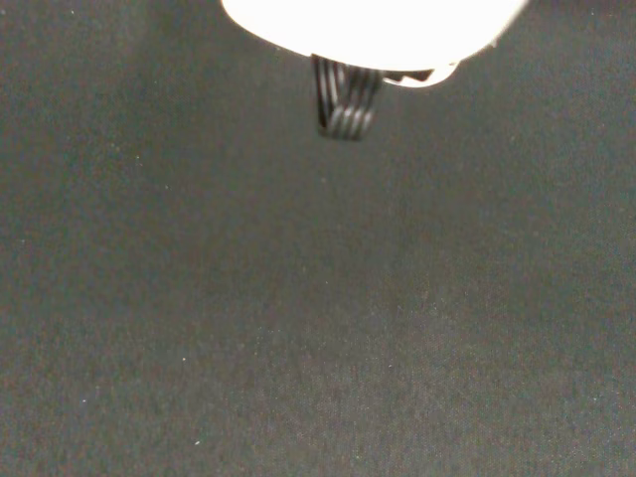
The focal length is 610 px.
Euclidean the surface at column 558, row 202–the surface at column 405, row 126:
6.4 cm
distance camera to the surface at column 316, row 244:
22.7 cm
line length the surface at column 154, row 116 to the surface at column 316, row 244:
7.7 cm
